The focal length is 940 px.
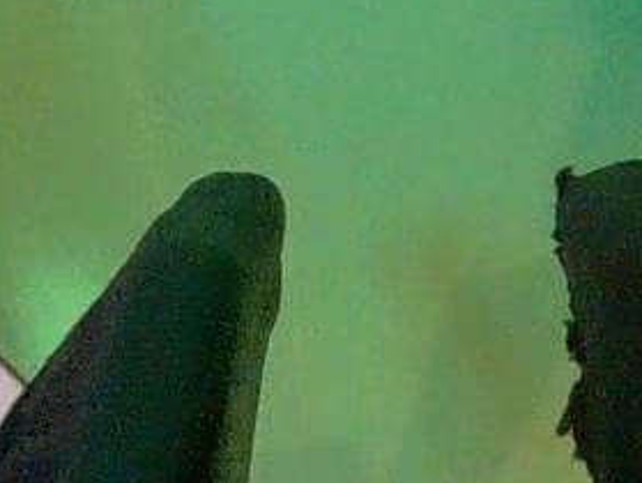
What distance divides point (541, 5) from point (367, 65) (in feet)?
0.11

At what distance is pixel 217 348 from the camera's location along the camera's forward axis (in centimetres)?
7.3

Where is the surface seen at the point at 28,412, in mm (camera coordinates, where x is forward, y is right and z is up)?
(71, -22, -12)

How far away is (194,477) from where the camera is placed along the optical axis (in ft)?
0.21

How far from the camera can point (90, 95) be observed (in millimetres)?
196

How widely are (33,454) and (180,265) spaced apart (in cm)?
2.0

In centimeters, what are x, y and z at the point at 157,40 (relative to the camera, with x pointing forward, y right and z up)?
(16.7, -3.0, 3.7)

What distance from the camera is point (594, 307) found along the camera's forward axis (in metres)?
0.09

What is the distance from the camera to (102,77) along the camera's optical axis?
188 mm

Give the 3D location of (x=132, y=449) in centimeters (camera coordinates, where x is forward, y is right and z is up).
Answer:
(6.5, -1.3, -1.4)

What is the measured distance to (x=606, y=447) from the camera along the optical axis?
0.272 ft

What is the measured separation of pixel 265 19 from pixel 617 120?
0.197 ft

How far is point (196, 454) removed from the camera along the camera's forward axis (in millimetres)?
66

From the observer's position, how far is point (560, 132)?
0.379 feet

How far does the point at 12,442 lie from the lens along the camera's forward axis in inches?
2.75
